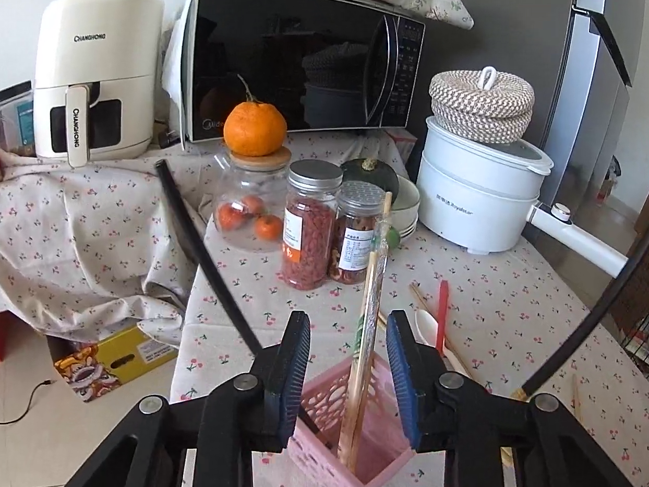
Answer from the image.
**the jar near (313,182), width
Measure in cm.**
5.5 centimeters

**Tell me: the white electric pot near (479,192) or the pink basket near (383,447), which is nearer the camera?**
the pink basket

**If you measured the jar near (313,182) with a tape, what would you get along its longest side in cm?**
15.7 centimeters

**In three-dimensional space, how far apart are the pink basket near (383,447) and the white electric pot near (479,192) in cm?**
37.1 centimeters

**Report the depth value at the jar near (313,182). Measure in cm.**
31.6 centimeters

